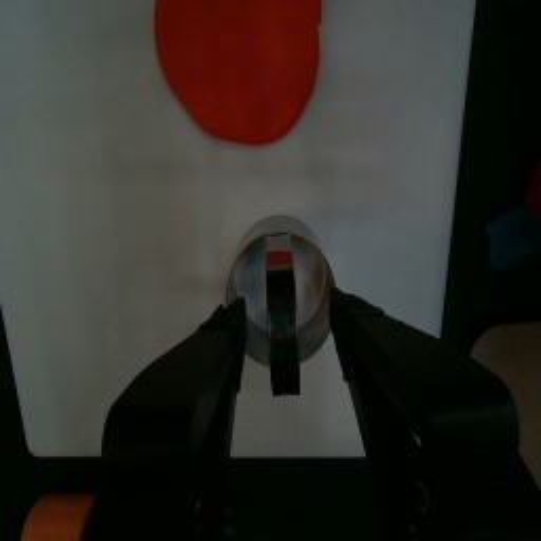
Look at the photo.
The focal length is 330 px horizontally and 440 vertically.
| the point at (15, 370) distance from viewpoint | 20.5 cm |
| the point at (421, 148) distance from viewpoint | 17.9 cm |
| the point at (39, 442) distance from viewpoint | 21.4 cm |
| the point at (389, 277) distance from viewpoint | 19.1 cm |
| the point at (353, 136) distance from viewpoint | 17.8 cm |
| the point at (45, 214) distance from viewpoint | 18.9 cm |
